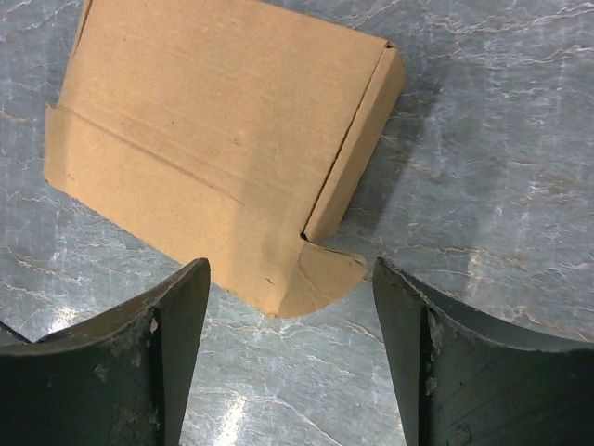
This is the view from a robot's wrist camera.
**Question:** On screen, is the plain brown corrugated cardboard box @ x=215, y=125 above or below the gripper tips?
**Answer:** above

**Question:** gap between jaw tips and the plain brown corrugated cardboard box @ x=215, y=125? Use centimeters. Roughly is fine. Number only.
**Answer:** 8

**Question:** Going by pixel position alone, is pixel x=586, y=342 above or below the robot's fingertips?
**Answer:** below

